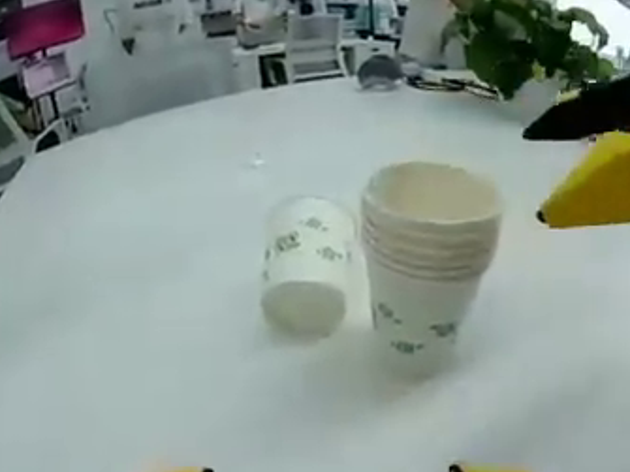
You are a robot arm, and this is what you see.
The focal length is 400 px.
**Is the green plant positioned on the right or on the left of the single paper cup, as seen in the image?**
right

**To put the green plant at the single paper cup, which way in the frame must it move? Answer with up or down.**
down

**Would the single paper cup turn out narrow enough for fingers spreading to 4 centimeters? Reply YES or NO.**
NO

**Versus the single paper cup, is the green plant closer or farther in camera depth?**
farther

